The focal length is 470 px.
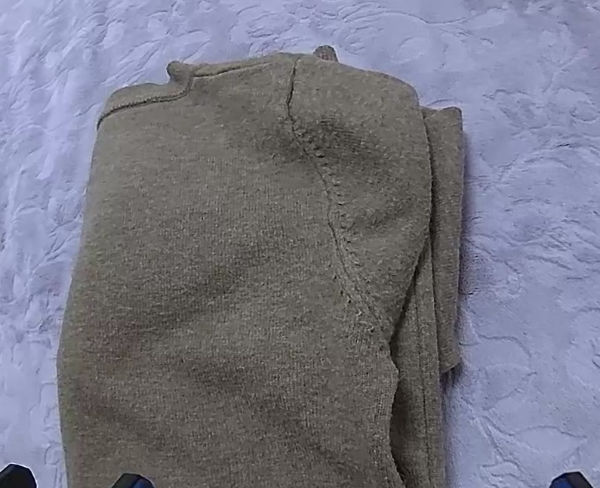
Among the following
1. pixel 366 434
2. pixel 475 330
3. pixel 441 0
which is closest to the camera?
pixel 366 434

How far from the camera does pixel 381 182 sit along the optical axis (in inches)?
9.74

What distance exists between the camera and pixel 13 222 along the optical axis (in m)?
0.401

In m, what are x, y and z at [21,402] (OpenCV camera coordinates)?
(-0.239, 0.116, 0.323)

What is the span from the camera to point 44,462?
29.5cm

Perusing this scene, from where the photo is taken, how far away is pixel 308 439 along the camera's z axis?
21.8 centimetres

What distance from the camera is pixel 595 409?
214 millimetres

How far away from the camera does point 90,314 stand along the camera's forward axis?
0.824ft

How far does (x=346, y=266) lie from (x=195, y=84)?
202mm

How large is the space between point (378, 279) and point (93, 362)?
0.541ft

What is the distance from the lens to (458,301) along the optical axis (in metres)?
0.261

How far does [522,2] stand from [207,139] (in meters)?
0.291

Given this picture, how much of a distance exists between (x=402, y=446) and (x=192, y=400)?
4.57 inches

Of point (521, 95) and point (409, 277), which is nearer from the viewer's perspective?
point (409, 277)

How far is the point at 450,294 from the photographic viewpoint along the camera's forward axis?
24.1 cm

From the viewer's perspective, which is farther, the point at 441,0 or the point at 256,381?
the point at 441,0

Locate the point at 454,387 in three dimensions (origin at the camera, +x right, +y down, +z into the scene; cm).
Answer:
(8.8, 8.0, 24.4)

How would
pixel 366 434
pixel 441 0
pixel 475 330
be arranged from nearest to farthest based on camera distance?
pixel 366 434 < pixel 475 330 < pixel 441 0

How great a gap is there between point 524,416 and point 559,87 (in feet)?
0.809

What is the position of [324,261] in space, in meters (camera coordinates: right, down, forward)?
(0.013, 0.009, 0.242)

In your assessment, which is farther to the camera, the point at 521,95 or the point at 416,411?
the point at 521,95

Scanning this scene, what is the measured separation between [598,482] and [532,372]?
0.082 metres

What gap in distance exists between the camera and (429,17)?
353mm
